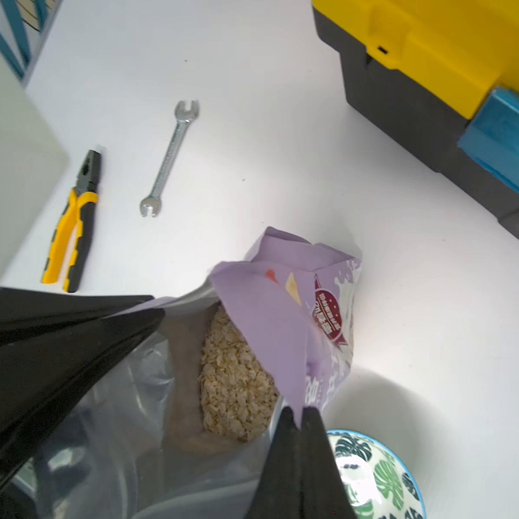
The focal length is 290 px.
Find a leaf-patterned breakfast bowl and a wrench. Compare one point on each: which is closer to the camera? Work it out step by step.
Leaf-patterned breakfast bowl: at (379, 482), depth ≈ 28.3 cm
Wrench: at (185, 116), depth ≈ 37.3 cm
Compare the depths: 28.3 < 37.3
Answer: leaf-patterned breakfast bowl
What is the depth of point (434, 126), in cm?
23.0
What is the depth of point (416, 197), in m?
0.307
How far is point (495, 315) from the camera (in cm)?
28.1
